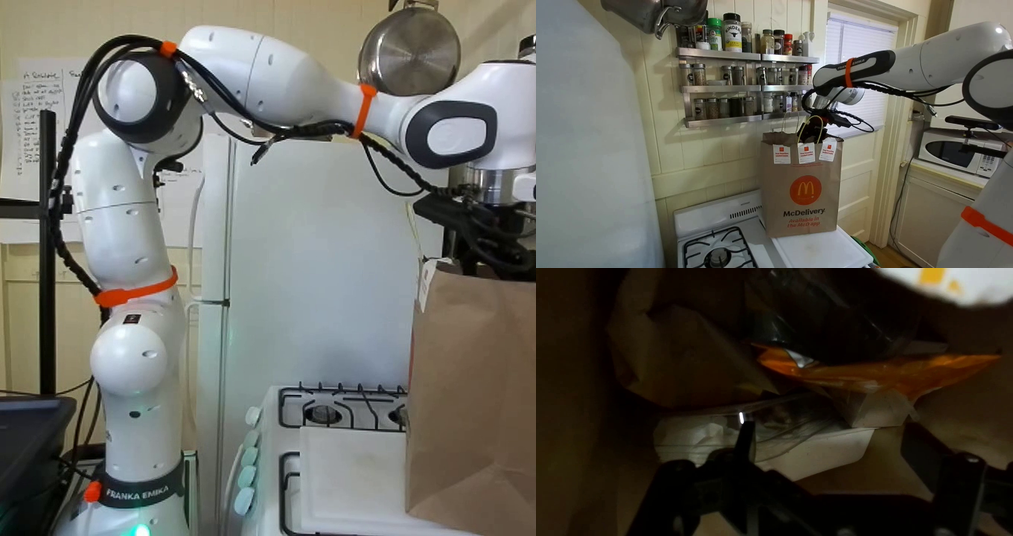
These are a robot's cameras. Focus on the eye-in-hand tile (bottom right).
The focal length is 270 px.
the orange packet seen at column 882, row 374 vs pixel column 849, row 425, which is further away pixel column 849, row 425
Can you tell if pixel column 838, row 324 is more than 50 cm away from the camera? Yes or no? no
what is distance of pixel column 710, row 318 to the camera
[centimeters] approx. 23.0 cm
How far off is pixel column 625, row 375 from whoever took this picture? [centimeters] approx. 19.4 cm
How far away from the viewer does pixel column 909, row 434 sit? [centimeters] approx. 15.2 cm
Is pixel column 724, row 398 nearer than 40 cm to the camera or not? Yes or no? yes
